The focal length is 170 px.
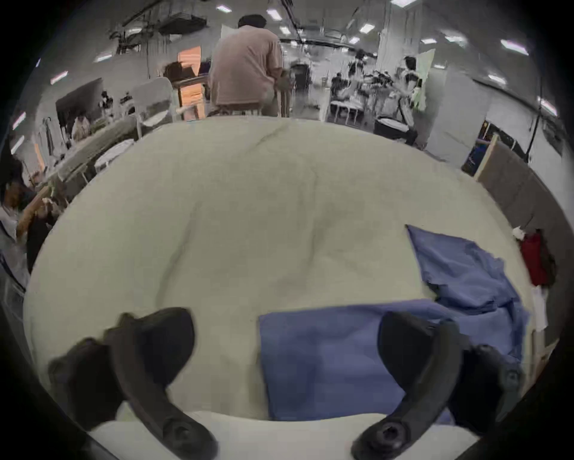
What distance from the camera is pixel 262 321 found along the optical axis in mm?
144

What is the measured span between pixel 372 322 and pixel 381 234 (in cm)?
13.5

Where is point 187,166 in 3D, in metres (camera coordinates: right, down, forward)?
(-0.221, -0.142, 0.320)

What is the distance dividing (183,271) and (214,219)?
0.085 m

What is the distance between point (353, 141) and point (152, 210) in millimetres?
573

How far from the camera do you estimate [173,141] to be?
1.406 ft

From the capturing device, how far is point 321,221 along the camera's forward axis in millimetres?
237

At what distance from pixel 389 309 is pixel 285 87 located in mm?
1553

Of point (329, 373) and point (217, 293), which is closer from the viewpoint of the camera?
point (329, 373)

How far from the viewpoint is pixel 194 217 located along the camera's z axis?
0.740 ft

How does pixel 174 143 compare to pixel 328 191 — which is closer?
pixel 328 191

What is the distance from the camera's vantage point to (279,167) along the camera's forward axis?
324mm

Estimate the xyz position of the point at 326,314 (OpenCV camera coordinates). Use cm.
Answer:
(3.8, 8.2, 15.2)

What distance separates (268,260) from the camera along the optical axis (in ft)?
0.626

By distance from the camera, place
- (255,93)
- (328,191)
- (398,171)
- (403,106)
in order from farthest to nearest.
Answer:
(403,106)
(255,93)
(398,171)
(328,191)

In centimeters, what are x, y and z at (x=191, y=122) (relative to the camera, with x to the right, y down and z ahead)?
(-41.7, -46.9, 57.1)

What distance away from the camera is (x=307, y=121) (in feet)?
1.947

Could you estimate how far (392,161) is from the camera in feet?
1.412

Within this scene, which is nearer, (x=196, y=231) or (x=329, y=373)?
(x=329, y=373)

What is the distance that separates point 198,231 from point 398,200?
362 millimetres

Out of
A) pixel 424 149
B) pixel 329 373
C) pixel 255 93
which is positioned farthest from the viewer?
pixel 424 149

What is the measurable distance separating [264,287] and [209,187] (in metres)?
0.204

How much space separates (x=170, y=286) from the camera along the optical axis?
0.516 feet
